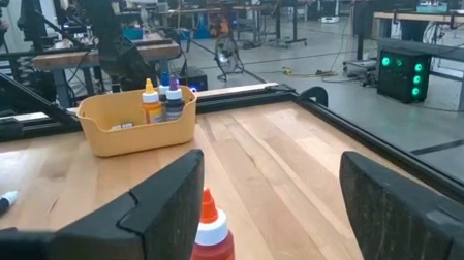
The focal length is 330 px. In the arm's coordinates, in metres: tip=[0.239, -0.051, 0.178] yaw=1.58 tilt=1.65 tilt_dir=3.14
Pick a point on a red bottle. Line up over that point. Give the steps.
Red bottle: at (212, 259)
Spot straight below the gripper: below the image
Offset right in the image ≈ -0.039 m
Offset up in the image ≈ 0.102 m
Image right, in the arm's axes = (cos(yaw), sin(yaw)) = (cos(1.58), sin(1.58)) = (-0.009, 1.000)
Image up, in the arm's axes = (-sin(yaw), cos(yaw)) = (-1.000, -0.009)
Move = offset right × image right + offset up × image up = -0.039 × (-0.009, 1.000) + 0.102 × (-1.000, -0.009) = (-0.102, -0.040) m
Target = tip + move = (0.239, -0.051) + (-0.102, -0.040) = (0.137, -0.091) m
Distance to move = √((-0.102)² + (-0.040)²) = 0.110 m
Lined up before the move (within 0.02 m)? 0.110 ≥ 0.02, so no
